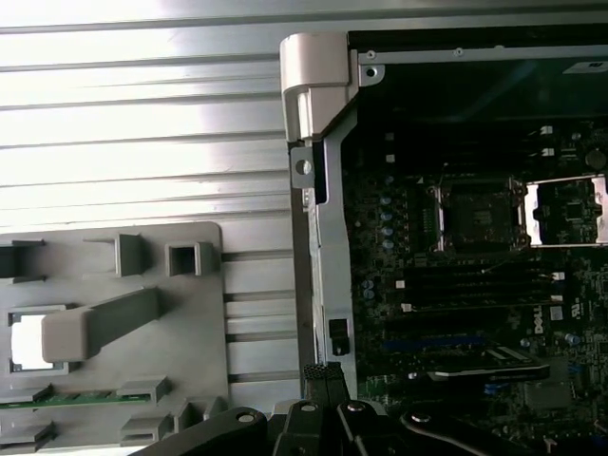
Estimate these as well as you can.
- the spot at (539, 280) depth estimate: 13.8 inches
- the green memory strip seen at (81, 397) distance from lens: 13.7 inches
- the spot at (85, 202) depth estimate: 14.6 inches
